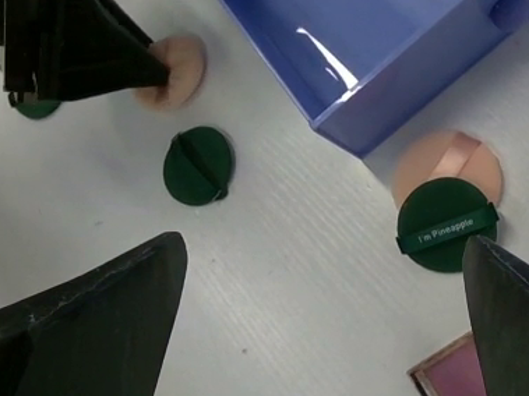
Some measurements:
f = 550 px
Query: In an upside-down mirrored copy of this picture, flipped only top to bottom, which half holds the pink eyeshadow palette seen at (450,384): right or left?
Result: right
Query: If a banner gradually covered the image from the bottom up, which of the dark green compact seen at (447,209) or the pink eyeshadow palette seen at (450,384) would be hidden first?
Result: the pink eyeshadow palette
